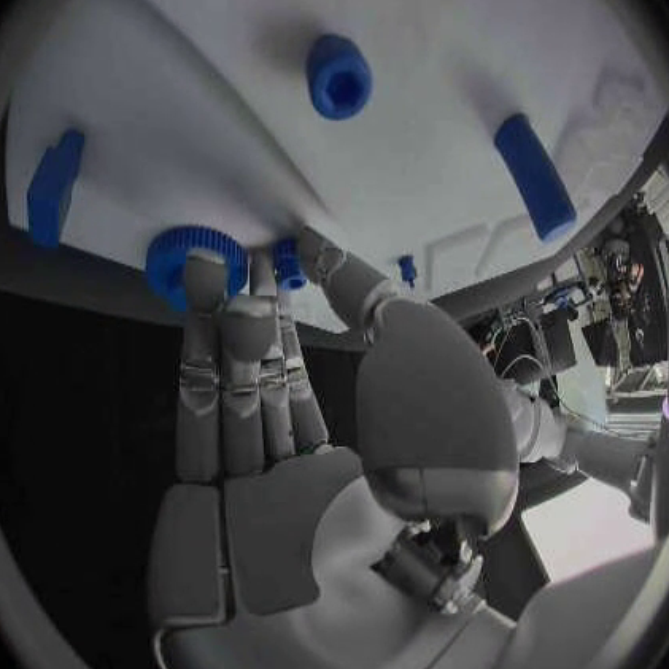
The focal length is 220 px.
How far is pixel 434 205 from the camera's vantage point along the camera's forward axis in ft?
0.36

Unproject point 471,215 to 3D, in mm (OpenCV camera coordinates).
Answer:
(95, -65, 121)

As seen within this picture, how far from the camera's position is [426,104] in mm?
53

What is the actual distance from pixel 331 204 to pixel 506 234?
152mm

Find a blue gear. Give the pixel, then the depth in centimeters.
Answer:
(170, 256), 8.3 centimeters

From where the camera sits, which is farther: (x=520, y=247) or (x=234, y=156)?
(x=520, y=247)

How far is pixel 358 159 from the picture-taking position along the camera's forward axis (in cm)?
7.4

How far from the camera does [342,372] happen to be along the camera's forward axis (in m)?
1.25

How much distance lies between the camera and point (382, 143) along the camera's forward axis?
0.07 meters

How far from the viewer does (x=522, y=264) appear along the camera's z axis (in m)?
0.23

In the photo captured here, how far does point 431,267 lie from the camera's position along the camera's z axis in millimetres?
180

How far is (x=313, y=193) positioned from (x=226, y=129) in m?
0.05

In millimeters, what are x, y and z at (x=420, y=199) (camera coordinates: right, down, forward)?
(47, -59, 102)

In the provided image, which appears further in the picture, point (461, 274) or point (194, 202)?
point (461, 274)

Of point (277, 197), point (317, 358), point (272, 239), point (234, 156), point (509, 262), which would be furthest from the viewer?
point (317, 358)

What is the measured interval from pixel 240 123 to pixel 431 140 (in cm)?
7.2

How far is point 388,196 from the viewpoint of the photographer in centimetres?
9.7

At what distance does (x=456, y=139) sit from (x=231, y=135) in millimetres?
87
